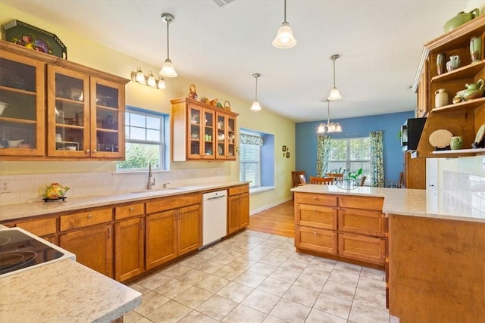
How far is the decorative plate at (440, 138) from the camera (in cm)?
190.1
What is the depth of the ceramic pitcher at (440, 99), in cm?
182.0
